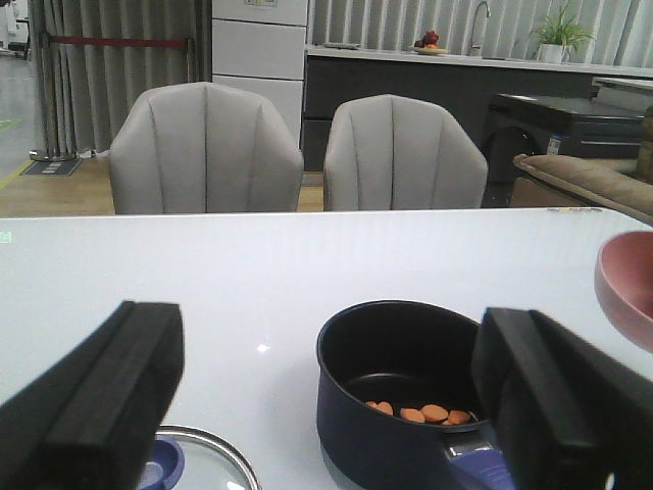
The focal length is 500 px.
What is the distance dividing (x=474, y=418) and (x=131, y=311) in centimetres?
44.0

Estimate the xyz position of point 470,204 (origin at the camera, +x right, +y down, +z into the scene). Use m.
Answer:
(0.410, -0.051, 1.431)

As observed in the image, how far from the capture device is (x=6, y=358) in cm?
50.9

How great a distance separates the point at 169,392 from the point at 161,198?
1287mm

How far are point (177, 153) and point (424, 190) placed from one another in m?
0.71

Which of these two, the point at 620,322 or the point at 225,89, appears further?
the point at 225,89

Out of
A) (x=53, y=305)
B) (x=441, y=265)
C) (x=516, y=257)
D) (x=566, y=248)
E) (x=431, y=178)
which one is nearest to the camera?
(x=53, y=305)

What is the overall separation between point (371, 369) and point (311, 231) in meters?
0.40

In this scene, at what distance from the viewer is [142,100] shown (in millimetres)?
1293

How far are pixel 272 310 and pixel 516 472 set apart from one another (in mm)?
562

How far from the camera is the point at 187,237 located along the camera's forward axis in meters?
0.82

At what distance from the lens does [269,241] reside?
83.2 cm

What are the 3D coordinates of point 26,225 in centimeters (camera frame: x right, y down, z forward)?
(-48.5, 0.4, 81.2)

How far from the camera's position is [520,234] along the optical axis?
0.95 metres

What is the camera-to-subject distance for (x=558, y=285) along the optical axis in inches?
30.23

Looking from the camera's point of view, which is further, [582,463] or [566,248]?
[566,248]

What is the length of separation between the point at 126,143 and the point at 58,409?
4.082 feet

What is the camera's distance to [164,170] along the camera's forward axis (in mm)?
1304

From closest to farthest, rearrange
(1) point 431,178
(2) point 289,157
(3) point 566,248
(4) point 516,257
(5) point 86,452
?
(5) point 86,452 < (4) point 516,257 < (3) point 566,248 < (2) point 289,157 < (1) point 431,178

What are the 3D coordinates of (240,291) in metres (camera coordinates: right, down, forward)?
(-0.117, 0.093, 0.672)

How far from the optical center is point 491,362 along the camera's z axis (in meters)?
0.10

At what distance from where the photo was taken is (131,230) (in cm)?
83.0

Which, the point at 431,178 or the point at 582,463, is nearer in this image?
the point at 582,463
